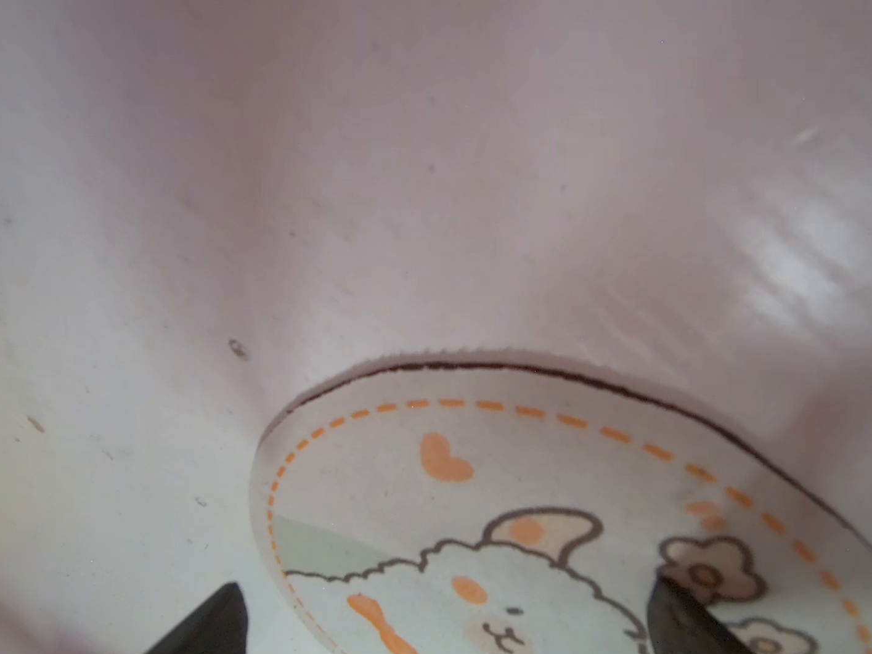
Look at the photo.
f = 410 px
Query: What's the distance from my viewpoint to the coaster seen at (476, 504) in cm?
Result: 10.1
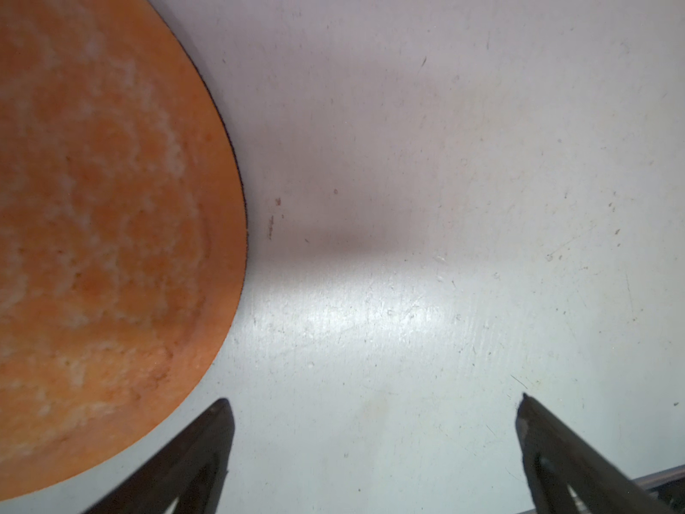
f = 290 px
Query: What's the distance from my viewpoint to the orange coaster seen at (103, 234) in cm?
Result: 10.7
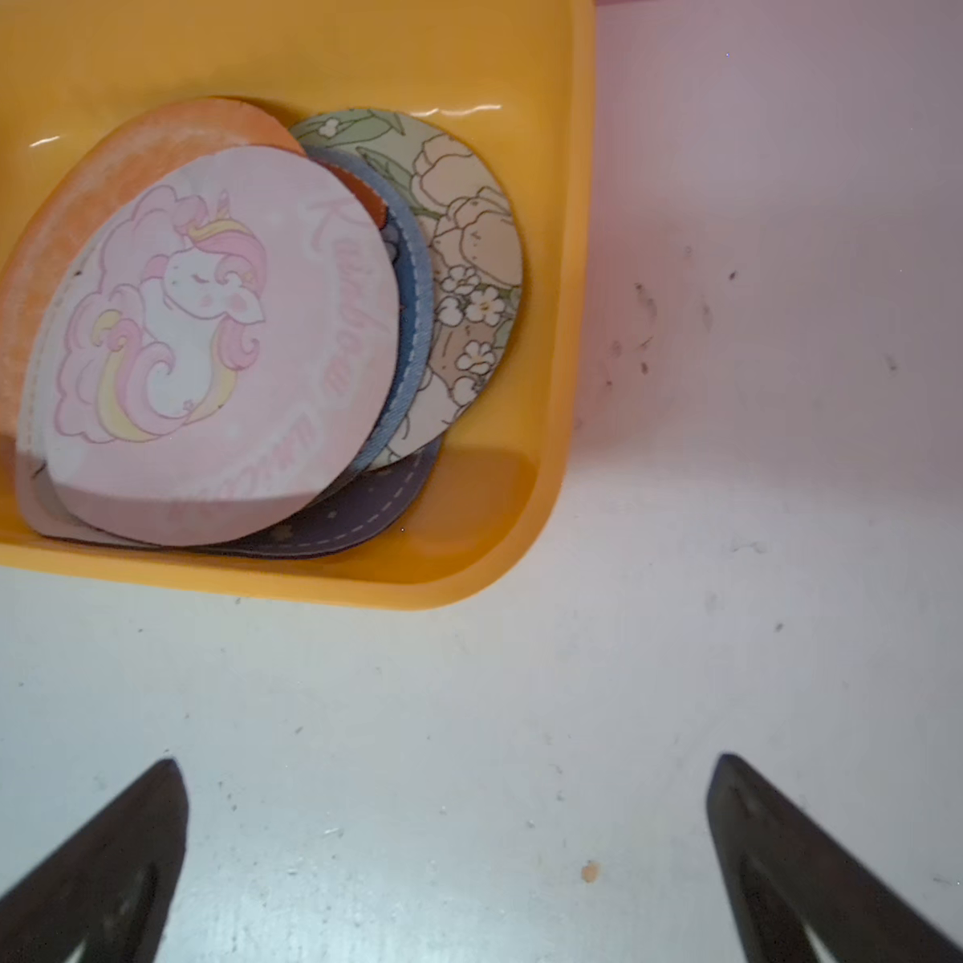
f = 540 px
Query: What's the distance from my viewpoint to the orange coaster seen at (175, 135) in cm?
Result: 29.6
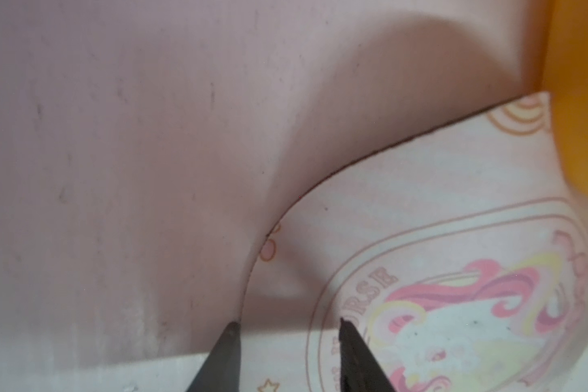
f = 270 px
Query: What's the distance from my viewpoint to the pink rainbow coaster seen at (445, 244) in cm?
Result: 9.4
